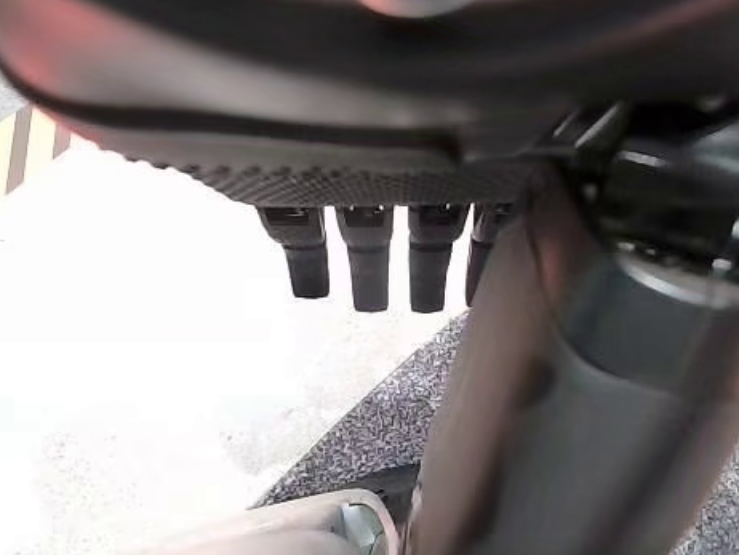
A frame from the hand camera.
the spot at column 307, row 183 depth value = 8.0 cm
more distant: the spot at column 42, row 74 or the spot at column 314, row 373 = the spot at column 314, row 373
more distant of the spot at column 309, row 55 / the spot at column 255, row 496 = the spot at column 255, row 496
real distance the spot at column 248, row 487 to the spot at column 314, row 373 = 11.8 cm
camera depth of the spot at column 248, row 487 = 43.5 cm
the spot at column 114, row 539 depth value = 42.1 cm
